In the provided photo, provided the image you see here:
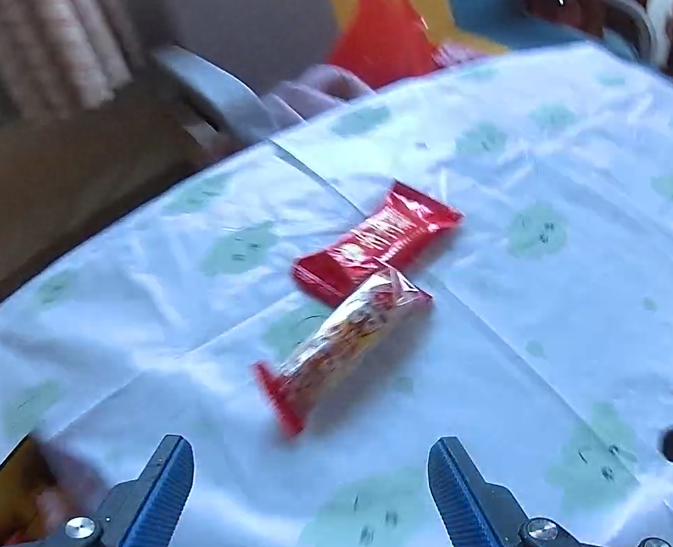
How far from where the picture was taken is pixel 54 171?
3.438 feet

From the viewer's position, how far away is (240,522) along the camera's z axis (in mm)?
192

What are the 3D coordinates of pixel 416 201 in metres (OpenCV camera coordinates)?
(0.062, -0.056, 0.323)

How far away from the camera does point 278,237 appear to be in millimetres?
330

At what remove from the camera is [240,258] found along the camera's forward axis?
1.059 feet

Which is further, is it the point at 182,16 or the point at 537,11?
the point at 537,11

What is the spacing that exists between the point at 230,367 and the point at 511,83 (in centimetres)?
45.5

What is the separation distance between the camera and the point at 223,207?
0.366 m

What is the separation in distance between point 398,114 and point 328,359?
29.8 cm

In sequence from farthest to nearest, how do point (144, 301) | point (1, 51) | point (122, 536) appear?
point (1, 51) → point (144, 301) → point (122, 536)

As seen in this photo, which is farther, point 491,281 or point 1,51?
point 1,51

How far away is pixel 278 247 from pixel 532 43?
3.730 feet

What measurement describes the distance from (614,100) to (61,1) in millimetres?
983

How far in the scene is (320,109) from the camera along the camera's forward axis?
603 mm

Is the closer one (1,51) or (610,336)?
(610,336)

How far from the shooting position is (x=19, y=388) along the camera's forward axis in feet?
0.881

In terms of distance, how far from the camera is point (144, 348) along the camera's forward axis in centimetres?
27.7

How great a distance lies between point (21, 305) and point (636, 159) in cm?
62.3

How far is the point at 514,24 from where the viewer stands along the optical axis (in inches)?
44.76

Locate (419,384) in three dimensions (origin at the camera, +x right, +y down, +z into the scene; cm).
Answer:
(4.8, 6.2, 23.5)

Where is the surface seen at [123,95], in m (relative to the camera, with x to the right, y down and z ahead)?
(-0.591, -0.527, 1.040)

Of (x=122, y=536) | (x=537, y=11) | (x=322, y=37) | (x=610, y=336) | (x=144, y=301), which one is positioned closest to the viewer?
(x=122, y=536)

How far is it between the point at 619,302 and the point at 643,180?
0.546ft
